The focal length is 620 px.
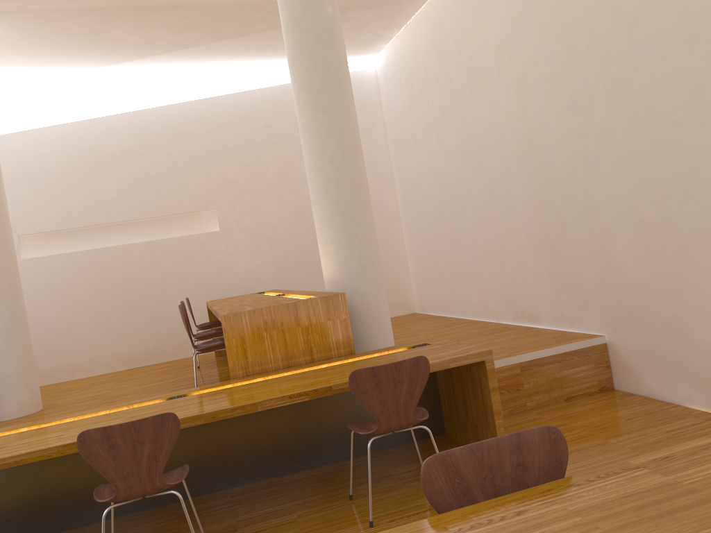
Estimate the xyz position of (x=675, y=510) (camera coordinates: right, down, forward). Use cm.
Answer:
(61, 47, 118)

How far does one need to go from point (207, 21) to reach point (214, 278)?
2810 millimetres

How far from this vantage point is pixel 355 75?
766 cm

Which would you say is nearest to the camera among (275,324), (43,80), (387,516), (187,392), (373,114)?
(387,516)

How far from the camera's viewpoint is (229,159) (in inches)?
284

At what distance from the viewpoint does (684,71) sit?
325 cm

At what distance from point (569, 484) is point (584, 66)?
10.9 feet

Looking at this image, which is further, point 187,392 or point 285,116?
point 285,116

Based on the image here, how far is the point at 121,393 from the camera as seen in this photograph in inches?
207

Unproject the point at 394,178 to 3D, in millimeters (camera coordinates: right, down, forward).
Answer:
(493, -1112, 7733)

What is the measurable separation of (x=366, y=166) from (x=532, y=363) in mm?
4179

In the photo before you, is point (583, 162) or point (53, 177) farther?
point (53, 177)

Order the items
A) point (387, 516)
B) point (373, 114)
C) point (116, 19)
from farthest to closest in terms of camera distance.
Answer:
point (373, 114) > point (116, 19) > point (387, 516)

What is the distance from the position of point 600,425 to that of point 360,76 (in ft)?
17.8

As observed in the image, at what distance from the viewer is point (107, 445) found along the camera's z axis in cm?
241

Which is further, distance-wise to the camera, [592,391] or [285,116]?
[285,116]

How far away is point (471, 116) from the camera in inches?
219

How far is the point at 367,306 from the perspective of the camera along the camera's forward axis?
4.26 m

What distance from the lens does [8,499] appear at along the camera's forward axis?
10.6 feet

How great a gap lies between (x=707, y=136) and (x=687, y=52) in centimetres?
46

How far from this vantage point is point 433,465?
1442mm

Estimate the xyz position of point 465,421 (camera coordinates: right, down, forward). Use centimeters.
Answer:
(63, 89, 353)

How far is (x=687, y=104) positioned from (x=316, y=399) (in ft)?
8.59
